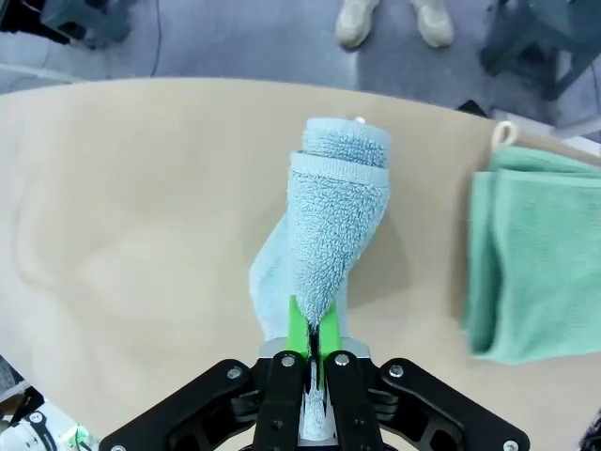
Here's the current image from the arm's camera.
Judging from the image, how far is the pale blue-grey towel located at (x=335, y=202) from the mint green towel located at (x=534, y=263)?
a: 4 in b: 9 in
b
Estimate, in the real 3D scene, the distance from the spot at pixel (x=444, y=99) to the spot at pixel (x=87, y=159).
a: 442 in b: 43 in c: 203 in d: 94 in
b
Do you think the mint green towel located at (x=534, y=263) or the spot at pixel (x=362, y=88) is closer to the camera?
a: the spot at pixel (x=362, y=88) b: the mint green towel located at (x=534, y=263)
b
